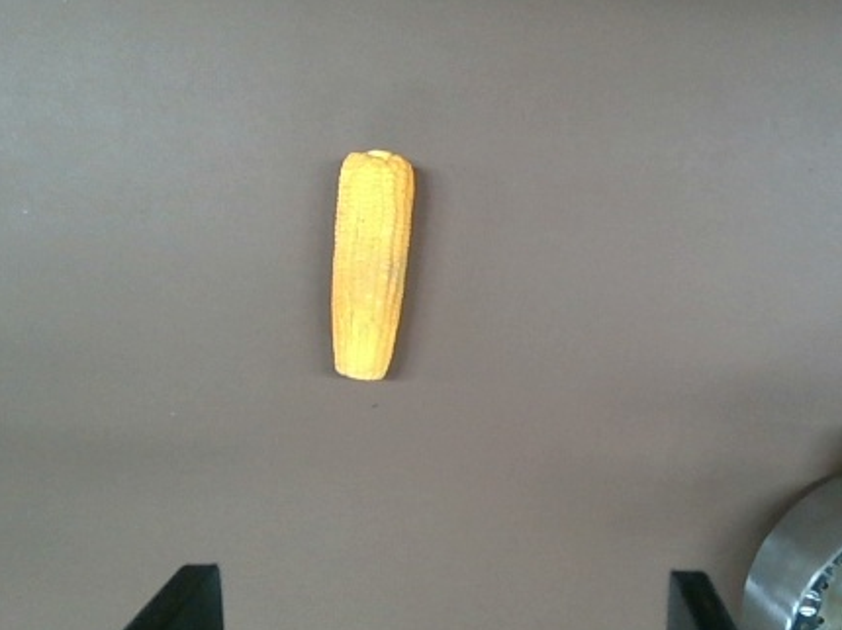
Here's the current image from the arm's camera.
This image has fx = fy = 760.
Q: Planning a pinch grasp on the corn located at (376, 180): how wide is it, in mm?
A: Approximately 47 mm.
Q: What is the depth value of the corn located at (376, 180), in mm?
A: Approximately 493 mm.
Q: What is the length of the corn located at (376, 180) at its widest or tallest, whichever is longer, in mm?
A: Approximately 154 mm.
